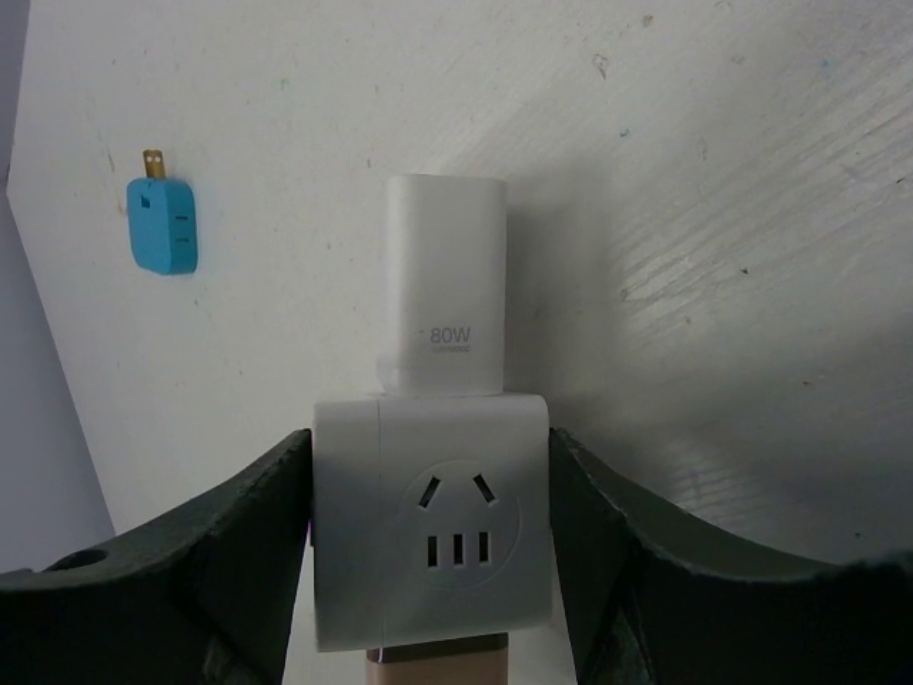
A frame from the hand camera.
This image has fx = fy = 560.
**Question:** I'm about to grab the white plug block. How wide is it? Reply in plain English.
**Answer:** In reality, the white plug block is 0.031 metres wide.

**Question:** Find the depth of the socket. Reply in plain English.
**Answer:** The socket has a depth from the camera of 0.129 metres.

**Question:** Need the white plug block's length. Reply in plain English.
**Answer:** From one end to the other, the white plug block is roughly 0.055 metres.

